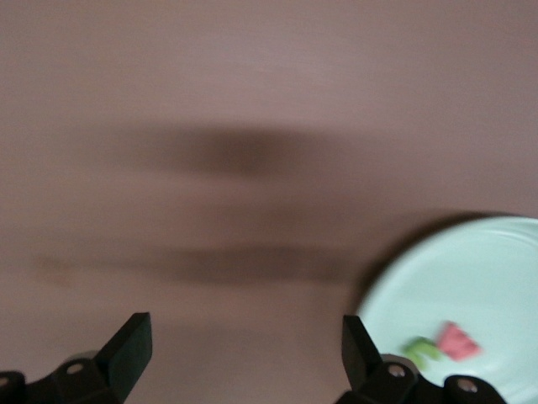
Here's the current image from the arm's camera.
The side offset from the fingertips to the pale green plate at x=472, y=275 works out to 0.167 m to the right.
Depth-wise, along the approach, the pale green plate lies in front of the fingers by 0.084 m.
